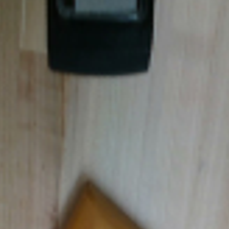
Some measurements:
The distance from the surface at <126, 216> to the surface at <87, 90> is 74 millimetres.
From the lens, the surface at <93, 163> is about 244 millimetres away.
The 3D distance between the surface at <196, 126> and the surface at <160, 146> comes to 28 millimetres.
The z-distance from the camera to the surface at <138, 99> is 241 millimetres.
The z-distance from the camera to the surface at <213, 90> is 246 millimetres.
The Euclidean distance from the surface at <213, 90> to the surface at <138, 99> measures 54 millimetres.
